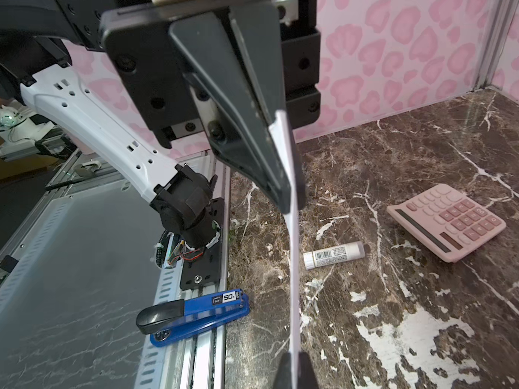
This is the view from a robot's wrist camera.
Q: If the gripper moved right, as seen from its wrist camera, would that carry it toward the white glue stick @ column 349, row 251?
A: Yes.
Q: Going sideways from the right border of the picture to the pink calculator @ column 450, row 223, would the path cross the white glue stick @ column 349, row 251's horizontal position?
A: No.
